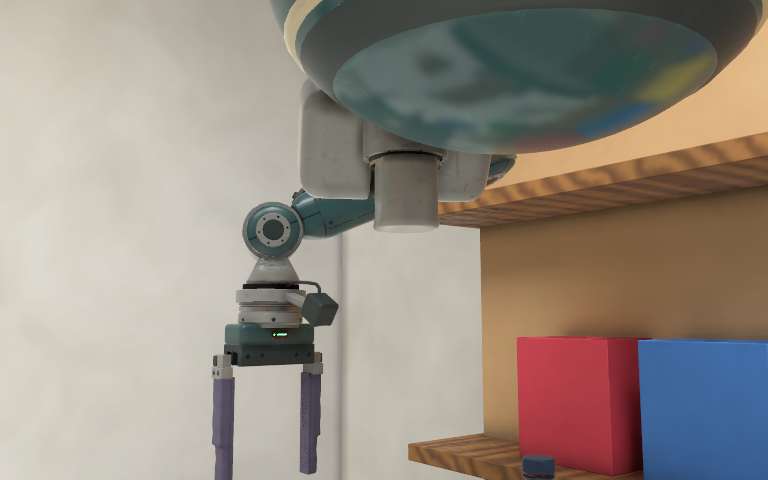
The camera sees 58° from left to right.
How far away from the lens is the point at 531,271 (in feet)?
4.322

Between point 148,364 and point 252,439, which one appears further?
point 252,439

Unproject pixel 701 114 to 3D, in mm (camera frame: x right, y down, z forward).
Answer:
(491, -194, 1070)

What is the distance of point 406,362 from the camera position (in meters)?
2.324

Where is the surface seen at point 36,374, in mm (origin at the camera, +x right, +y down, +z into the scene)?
(-997, 386, 1987)

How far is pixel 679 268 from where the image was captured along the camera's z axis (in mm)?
1082

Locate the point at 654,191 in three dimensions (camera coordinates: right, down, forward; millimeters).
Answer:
(405, -73, 1037)

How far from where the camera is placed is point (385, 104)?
1.220 feet

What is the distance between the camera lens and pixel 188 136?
2334mm

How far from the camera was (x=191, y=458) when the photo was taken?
2239mm

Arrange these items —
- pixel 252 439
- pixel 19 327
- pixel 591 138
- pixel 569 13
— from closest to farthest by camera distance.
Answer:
pixel 569 13 → pixel 591 138 → pixel 19 327 → pixel 252 439

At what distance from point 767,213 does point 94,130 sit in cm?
187.9

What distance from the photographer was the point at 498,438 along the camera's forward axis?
4.419ft

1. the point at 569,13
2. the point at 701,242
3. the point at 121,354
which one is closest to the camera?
the point at 569,13

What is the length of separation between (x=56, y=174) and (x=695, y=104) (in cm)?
176.8

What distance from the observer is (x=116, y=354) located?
212.7 centimetres

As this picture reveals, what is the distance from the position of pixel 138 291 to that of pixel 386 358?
0.853 metres

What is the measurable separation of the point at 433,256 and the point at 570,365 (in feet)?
3.872

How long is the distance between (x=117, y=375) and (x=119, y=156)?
2.239ft

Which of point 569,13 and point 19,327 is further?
point 19,327

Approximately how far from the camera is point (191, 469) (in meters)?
2.235

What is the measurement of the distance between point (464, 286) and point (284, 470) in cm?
94.8
